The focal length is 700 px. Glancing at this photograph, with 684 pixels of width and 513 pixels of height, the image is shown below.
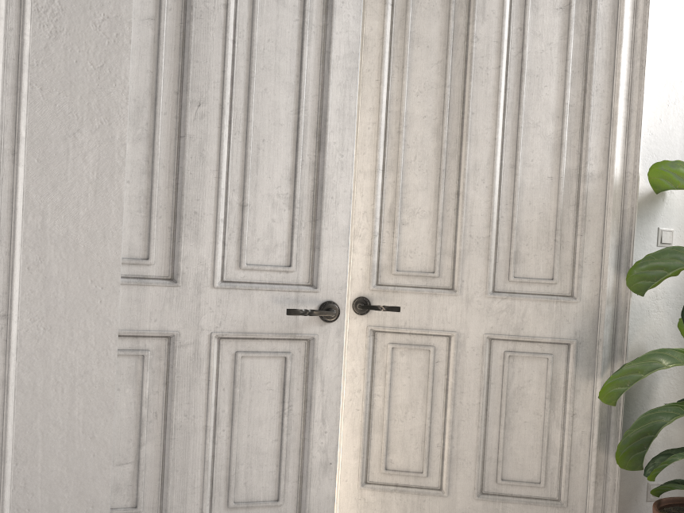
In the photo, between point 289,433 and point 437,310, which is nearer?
point 289,433

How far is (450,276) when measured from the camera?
9.72 ft

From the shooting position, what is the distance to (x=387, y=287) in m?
2.99

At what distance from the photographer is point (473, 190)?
2933mm

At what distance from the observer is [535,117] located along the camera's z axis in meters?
2.92

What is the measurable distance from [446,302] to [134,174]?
1.34 m

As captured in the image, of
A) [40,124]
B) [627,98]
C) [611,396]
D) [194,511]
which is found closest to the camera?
[40,124]

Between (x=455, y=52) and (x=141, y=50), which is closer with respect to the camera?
(x=141, y=50)

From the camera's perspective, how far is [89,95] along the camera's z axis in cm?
234

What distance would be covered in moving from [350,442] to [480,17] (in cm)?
187

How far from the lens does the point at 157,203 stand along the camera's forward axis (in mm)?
2434

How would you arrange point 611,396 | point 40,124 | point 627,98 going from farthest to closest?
point 627,98
point 611,396
point 40,124

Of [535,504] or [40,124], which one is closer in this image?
[40,124]

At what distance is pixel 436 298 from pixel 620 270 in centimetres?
76

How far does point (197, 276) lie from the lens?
2449mm

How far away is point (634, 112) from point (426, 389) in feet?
4.67

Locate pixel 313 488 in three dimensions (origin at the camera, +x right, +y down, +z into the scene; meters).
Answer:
(-0.10, 0.85, 2.56)

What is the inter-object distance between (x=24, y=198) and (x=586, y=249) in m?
2.10

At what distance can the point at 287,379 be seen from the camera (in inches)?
100

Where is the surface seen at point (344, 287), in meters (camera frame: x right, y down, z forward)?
(0.01, 0.12, 2.59)

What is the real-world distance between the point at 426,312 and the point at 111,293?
127cm

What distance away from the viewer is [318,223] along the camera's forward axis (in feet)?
8.42

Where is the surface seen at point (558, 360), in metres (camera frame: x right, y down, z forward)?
(0.90, 0.43, 2.89)
